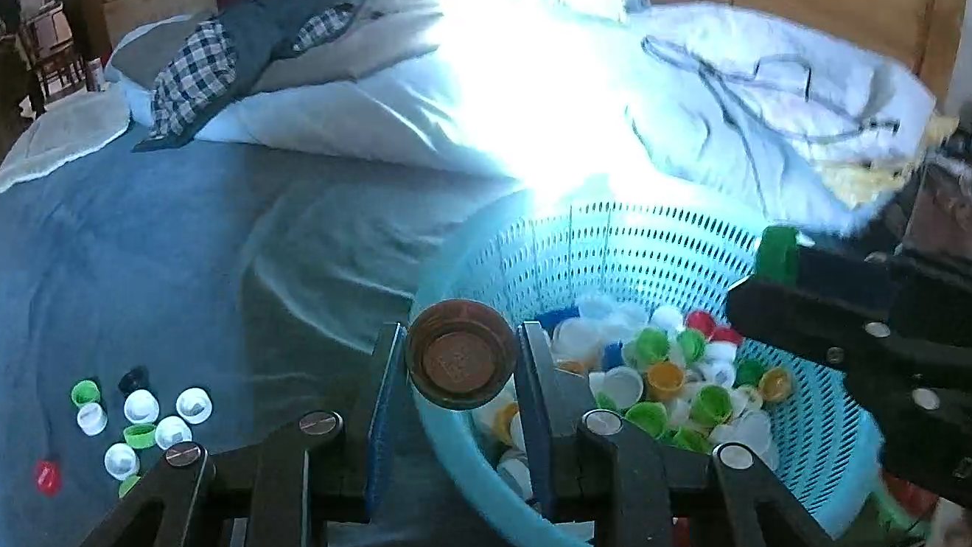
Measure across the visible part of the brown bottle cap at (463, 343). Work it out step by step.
Actual size ≈ 3.0 cm
Opposite edges: (463, 299), (463, 410)
Apparent size = 410 - 299 = 111 px
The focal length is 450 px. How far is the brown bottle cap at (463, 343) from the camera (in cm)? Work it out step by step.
Distance = focal length · actual size / apparent size = 450 · 3.0 / 111 = 12.2 cm
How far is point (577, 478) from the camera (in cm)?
6.7
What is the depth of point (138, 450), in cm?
26.3
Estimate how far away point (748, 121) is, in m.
0.545
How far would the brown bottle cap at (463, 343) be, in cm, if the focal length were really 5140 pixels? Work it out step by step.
Distance = focal length · actual size / apparent size = 5140 · 3.0 / 111 = 138.9 cm
